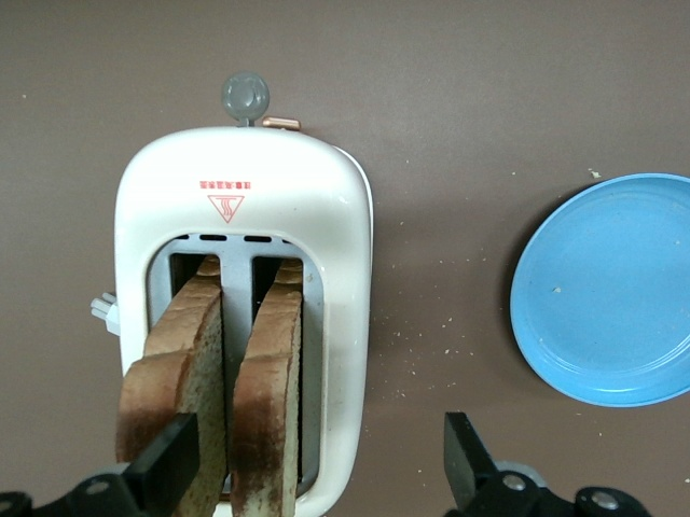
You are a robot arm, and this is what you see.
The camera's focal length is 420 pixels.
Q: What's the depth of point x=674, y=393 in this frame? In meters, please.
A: 0.351
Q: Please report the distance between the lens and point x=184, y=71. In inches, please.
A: 13.1
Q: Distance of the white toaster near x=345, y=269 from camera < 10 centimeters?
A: no
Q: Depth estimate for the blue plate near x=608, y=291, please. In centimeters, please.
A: 35.6
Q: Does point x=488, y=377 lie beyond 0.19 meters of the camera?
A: yes
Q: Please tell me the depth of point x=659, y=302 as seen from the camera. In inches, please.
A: 14.0
